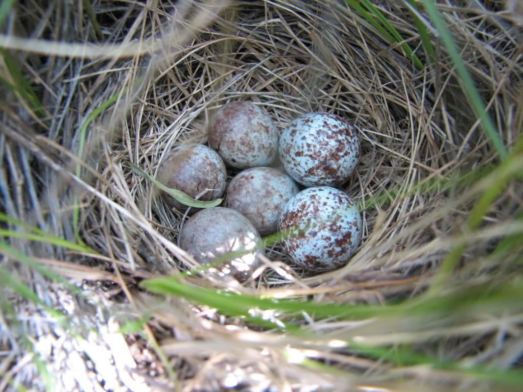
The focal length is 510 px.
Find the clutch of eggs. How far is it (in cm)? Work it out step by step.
Pixel: (269, 189)
Edges: (158, 178), (353, 201)
Size in pixels = √((353 − 158)² + (201 − 178)²) = 196 px
Real size ≈ 4.3 cm
Distance from the camera = focal length × real size ÷ size in pixels = 510 × 4.3 ÷ 196 = 11.2 cm
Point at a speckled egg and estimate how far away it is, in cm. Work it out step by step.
Pixel: (320, 228)
Edges: (310, 270), (329, 187)
Size in pixels = √((329 − 310)² + (270 − 187)²) = 85 px
Real size ≈ 1.8 cm
Distance from the camera = focal length × real size ÷ size in pixels = 510 × 1.8 ÷ 85 = 10.8 cm
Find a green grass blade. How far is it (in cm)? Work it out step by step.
Pixel: (82, 147)
Edges: (79, 243), (137, 78)
Size in pixels = √((137 − 79)² + (243 − 78)²) = 175 px
Real size ≈ 3.1 cm
Distance from the camera = focal length × real size ÷ size in pixels = 510 × 3.1 ÷ 175 = 9.0 cm
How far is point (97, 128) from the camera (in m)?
0.096
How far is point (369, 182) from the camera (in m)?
0.118
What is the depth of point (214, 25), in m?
0.120
